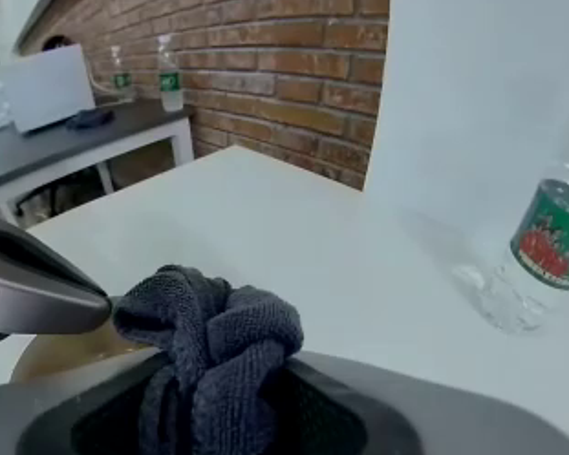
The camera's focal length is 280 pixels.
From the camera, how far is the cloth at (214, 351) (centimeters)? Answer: 8.4 cm
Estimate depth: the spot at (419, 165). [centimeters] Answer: 30.5 cm
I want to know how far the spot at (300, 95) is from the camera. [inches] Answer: 21.8 in
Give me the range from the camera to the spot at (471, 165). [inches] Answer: 10.6 in
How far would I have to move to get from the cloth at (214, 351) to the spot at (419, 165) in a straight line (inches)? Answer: 11.9 in
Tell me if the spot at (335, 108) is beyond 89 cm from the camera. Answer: no
